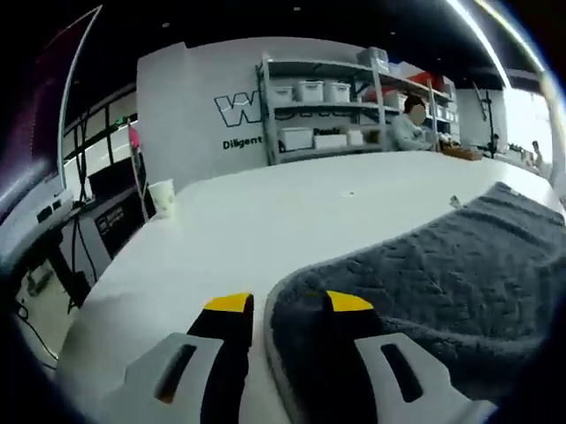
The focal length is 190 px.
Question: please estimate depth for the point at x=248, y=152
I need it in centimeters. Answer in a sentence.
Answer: From the lens, the point at x=248, y=152 is about 241.0 cm away.

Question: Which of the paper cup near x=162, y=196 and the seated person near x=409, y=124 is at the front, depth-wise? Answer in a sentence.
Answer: Of the two, the paper cup near x=162, y=196 and the seated person near x=409, y=124, the one nearest the camera is the paper cup.

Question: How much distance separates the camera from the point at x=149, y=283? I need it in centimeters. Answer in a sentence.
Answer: The z-distance from the camera to the point at x=149, y=283 is 17.3 cm.

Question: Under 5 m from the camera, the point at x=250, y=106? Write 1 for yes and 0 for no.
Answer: 1

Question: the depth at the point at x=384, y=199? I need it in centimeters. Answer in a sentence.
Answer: The point at x=384, y=199 has a depth from the camera of 32.4 cm.

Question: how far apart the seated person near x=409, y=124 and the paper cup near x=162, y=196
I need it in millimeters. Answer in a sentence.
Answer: The actual distance between the seated person near x=409, y=124 and the paper cup near x=162, y=196 is close to 1838 mm.

